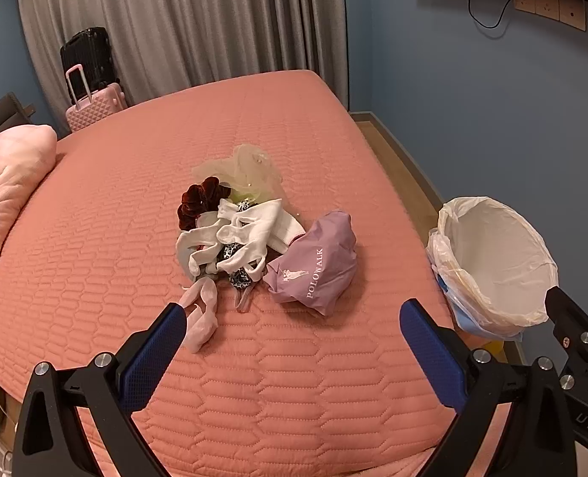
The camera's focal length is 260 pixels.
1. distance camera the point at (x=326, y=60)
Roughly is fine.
141 centimetres.
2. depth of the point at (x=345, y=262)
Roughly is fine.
27 centimetres.
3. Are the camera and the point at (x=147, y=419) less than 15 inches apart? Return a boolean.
True
